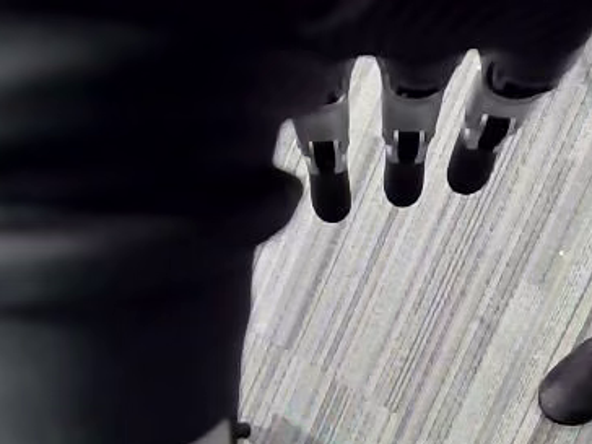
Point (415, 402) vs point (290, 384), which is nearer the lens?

Point (415, 402)

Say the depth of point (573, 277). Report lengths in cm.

54.4 centimetres

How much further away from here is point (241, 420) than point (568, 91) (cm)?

14.1 centimetres

